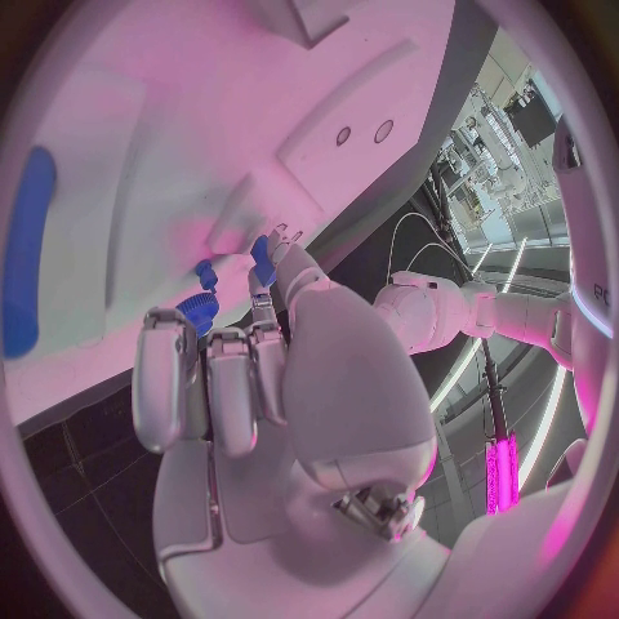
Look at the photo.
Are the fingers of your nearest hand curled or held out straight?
Curled
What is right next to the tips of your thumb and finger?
A small blue piece is next to the tips of my thumb and finger.
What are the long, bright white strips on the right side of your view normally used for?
Lighting up the area
Estimate how far from the lens the small blue gear at (195, 311) is. No need to be exact. Write numbers in words.
One hundred forty-six millimetres.
Please report the distance between the lens and the point at (188, 230). No need to be exact. Write numbers in words.
Eighty-six millimetres.
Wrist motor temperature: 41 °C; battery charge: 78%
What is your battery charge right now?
78%
